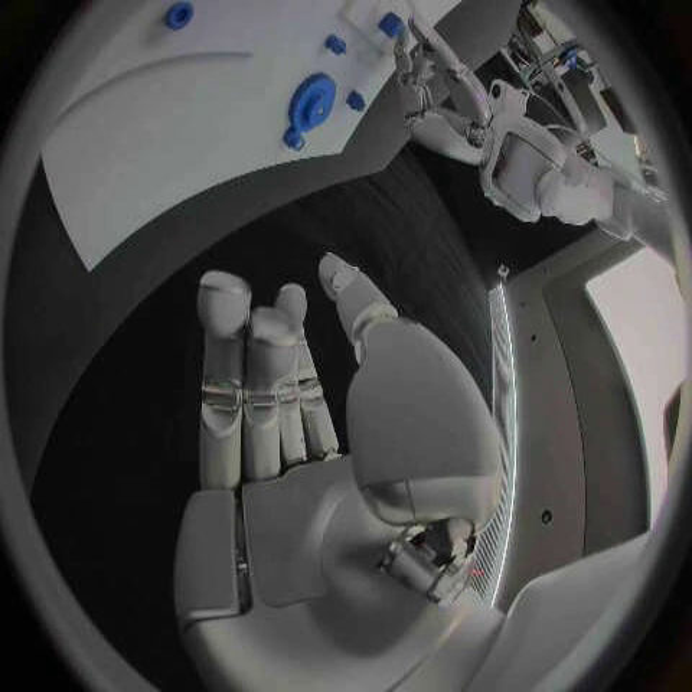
In the comparison between the point at <431, 231> and the point at <182, 235>, the closer to the camera is the point at <182, 235>.
In the comparison between the point at <402, 287> and the point at <306, 134>, the closer to the camera is the point at <306, 134>.
In the comparison between the point at <392, 201> and the point at <199, 160>, the closer to the camera is the point at <199, 160>.
The straight-line distance between the point at <199, 160> and the point at <431, 231> is 185.4 centimeters.
The range from the camera to the point at <241, 185> is 19.1 centimeters.
Going straight from the point at <241, 185> to the point at <392, 201> covers 136.1 centimeters.
